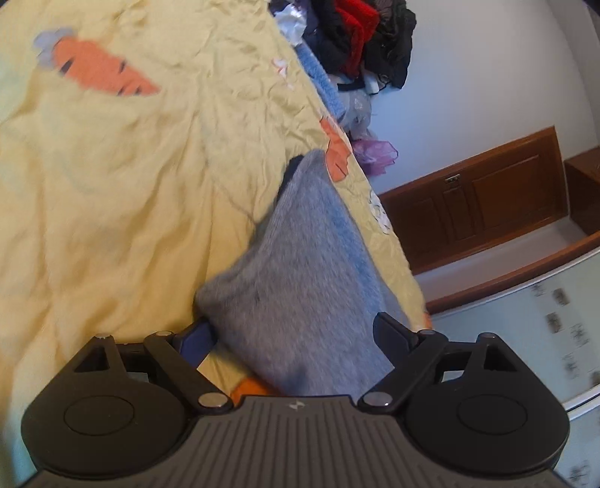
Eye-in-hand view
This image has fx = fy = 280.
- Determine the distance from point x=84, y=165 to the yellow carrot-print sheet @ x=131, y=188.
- 0.1 feet.
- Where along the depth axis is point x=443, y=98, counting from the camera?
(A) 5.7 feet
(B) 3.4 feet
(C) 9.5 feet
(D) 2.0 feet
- (A) 5.7 feet
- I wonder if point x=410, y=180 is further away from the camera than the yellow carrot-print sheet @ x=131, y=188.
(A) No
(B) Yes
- (B) Yes
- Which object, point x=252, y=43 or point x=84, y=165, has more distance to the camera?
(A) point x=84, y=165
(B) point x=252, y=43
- (B) point x=252, y=43
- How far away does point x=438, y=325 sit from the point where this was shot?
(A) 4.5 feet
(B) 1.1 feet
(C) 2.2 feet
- (A) 4.5 feet
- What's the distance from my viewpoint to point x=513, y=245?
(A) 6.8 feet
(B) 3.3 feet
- (A) 6.8 feet
